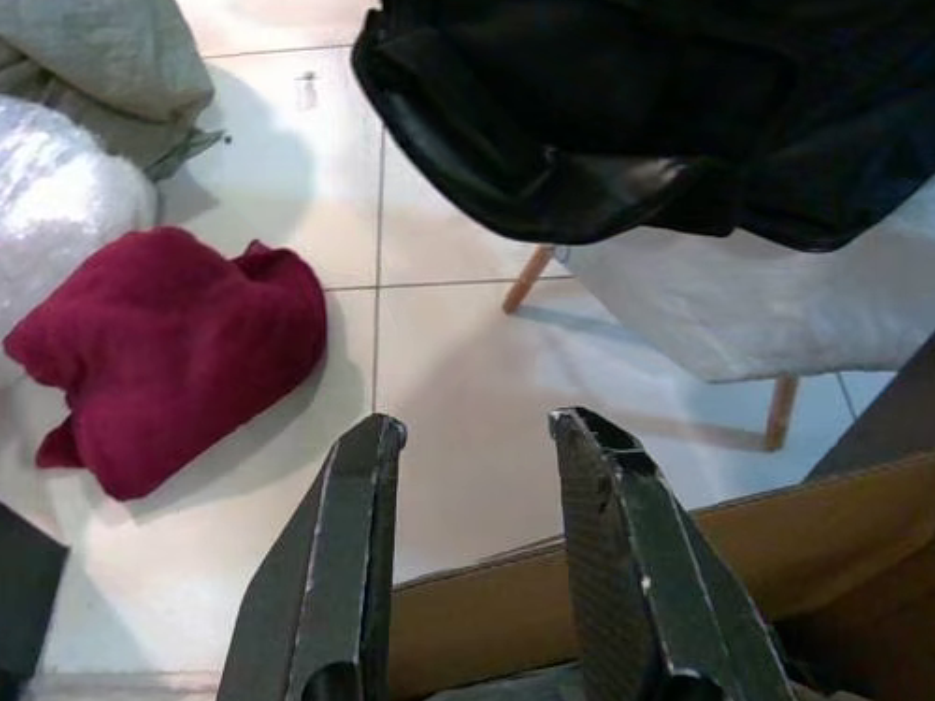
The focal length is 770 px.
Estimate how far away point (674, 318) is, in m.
0.686
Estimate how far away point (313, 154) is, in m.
1.162
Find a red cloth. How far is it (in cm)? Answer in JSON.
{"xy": [167, 339], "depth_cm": 81.6}
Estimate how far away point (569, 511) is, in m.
0.101
